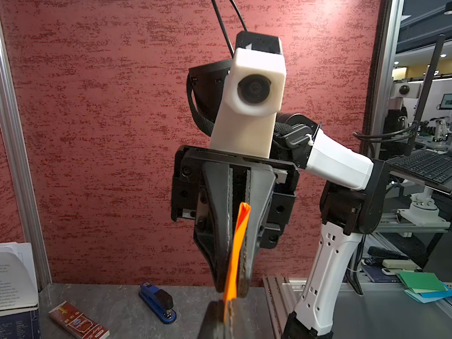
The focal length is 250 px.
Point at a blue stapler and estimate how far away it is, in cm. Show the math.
Pixel: (158, 299)
Opposite edges: (143, 283), (175, 319)
Span in pixels = sqrt((175 - 143)^2 + (319 - 283)^2) = 48 px
True span: about 14.4 cm
Depth = focal length * true span / span in pixels = 250 * 14.4 / 48 = 75.0 cm
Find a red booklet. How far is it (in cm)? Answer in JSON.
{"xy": [65, 314], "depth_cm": 67.2}
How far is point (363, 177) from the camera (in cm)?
41.1
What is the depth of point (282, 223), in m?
0.219
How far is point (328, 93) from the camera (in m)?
0.697
